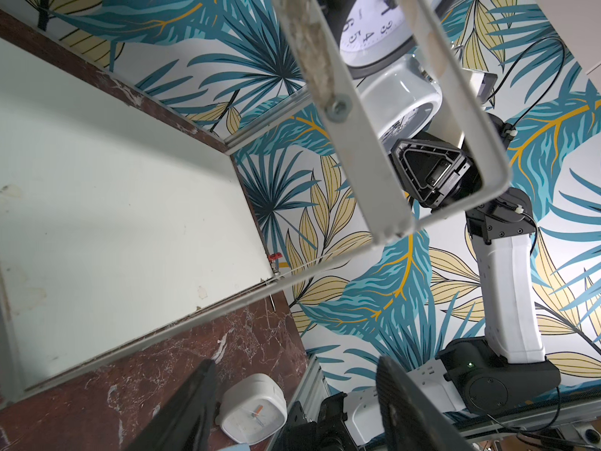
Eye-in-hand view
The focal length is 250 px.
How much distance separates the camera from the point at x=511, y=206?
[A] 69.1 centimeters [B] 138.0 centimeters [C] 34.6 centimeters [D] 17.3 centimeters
C
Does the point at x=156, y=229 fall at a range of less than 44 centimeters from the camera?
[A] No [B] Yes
B
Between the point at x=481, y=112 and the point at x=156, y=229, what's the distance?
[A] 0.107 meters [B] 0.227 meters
B
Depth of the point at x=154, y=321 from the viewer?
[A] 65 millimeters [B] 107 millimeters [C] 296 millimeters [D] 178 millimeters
D
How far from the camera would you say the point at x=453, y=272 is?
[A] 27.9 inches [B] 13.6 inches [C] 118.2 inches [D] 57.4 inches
A
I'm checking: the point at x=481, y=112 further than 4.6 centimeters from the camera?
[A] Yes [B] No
A
